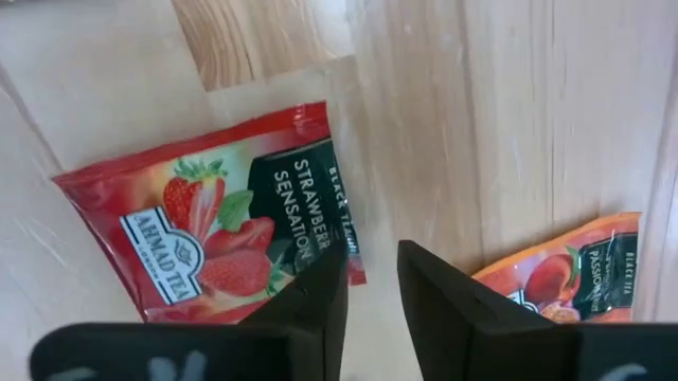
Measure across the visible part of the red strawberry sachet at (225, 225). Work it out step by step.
Actual size ≈ 7.0 cm
Edges: (109, 259), (343, 191)
Size in pixels = sqrt((343 - 109)^2 + (259 - 191)^2) = 244 px
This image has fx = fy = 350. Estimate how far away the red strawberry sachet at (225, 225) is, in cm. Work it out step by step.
Depth = focal length * actual size / size in pixels = 350 * 7.0 / 244 = 10.0 cm
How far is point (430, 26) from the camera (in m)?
0.103
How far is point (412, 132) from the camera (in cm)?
11.3
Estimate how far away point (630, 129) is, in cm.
13.1
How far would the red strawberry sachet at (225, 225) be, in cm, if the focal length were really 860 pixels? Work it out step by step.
Depth = focal length * actual size / size in pixels = 860 * 7.0 / 244 = 24.7 cm
